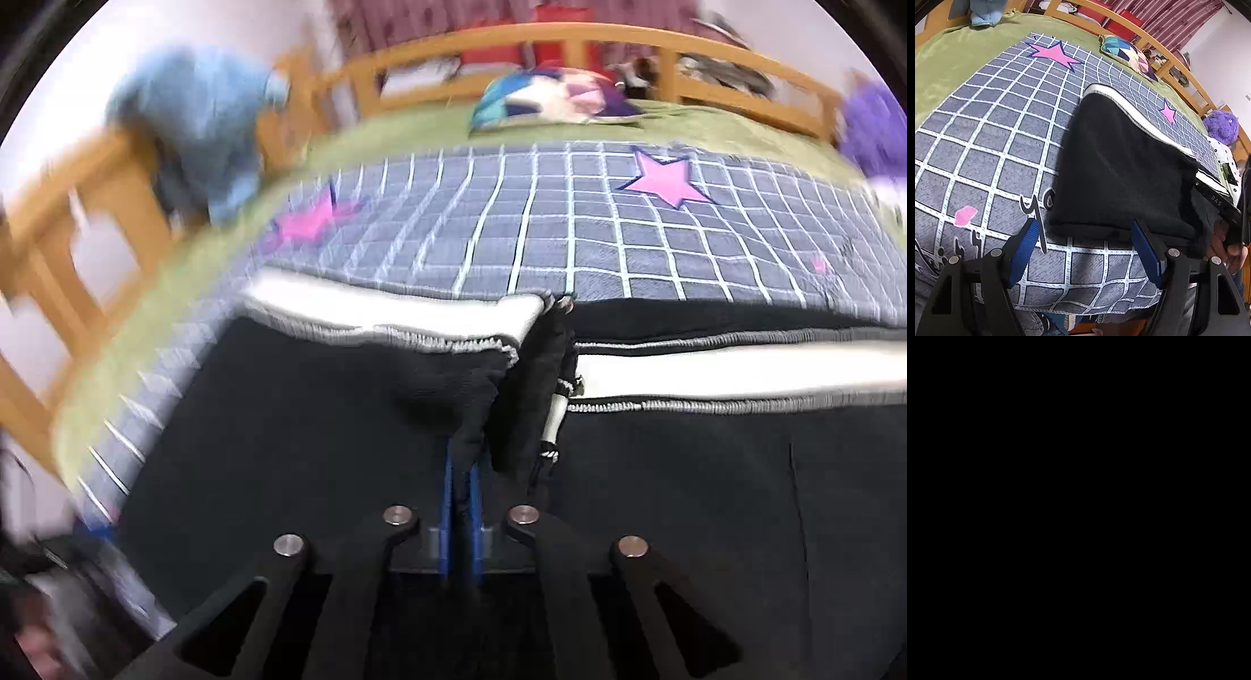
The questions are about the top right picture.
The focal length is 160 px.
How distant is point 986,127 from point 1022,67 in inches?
7.60

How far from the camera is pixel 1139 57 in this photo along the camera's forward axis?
693 millimetres

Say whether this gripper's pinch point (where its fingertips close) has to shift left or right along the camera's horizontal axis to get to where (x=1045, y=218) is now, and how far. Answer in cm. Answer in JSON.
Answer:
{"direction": "left", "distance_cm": 3.8}

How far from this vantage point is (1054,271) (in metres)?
0.123

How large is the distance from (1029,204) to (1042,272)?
2.59 inches

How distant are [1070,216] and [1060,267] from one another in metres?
0.052

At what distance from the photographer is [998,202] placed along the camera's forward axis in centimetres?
12.9

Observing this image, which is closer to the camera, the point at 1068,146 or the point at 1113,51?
the point at 1068,146

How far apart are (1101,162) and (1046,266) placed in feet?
0.405

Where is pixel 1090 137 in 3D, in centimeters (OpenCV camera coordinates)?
(0.8, -3.7, 18.9)

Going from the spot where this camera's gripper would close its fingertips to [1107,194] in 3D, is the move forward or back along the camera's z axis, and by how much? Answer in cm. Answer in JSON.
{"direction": "forward", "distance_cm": 3.4}

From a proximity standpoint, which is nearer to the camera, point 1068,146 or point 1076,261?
point 1076,261

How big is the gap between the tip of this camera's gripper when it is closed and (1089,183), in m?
0.044

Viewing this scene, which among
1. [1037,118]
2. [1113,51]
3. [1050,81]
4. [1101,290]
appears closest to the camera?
[1101,290]

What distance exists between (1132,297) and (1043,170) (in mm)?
206

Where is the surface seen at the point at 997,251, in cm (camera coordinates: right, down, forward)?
(-4.7, 4.5, 6.9)

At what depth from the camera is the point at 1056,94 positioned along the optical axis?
25.7cm

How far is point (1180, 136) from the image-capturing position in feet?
1.644

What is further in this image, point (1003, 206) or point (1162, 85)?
point (1162, 85)

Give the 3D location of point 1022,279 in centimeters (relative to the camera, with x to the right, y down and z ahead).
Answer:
(-5.4, 9.6, 10.7)

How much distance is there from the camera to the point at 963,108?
6.05 inches

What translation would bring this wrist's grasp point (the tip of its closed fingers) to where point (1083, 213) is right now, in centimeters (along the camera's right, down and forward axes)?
(-0.2, -0.1, 1.9)

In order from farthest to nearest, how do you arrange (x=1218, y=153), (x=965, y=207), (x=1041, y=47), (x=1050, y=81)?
(x=1218, y=153)
(x=1041, y=47)
(x=1050, y=81)
(x=965, y=207)

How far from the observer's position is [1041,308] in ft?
0.351

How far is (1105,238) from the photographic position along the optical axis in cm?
14.7

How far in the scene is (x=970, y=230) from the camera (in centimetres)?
10.4

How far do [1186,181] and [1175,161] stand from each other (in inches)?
1.74
